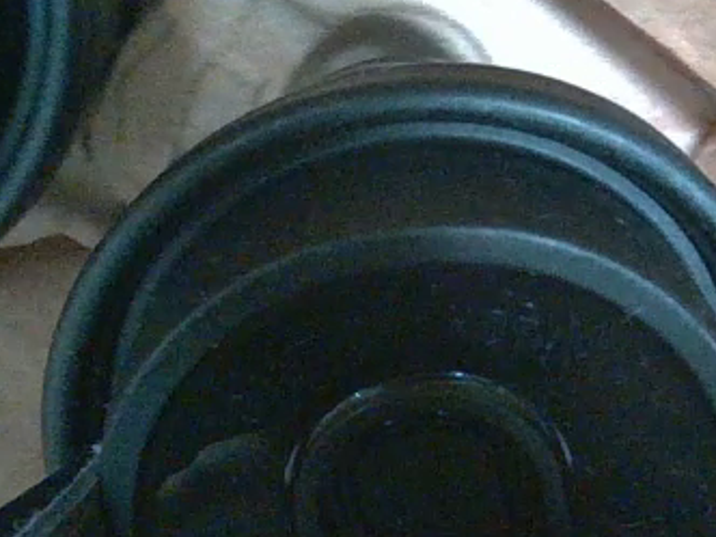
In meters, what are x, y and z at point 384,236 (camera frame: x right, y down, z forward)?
(0.002, -0.003, 0.075)

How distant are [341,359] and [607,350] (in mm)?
26

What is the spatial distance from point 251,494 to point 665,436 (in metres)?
0.04

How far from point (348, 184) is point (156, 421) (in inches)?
1.15

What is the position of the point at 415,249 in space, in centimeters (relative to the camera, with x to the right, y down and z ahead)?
(0.5, -0.2, 7.5)

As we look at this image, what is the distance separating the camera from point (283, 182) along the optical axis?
91 mm

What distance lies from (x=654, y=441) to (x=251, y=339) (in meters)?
0.04

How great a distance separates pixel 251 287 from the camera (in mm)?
77

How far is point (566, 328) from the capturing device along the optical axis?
0.263ft

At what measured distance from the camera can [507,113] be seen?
89mm

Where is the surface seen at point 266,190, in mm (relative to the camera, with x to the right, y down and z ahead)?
(-10, -8, 91)

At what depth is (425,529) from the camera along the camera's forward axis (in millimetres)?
88

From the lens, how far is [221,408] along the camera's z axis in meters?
0.08

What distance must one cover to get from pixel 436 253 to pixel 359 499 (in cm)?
2.7

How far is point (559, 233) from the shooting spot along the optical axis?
77mm

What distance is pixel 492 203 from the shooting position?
3.14 inches

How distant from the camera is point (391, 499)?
8.6 cm
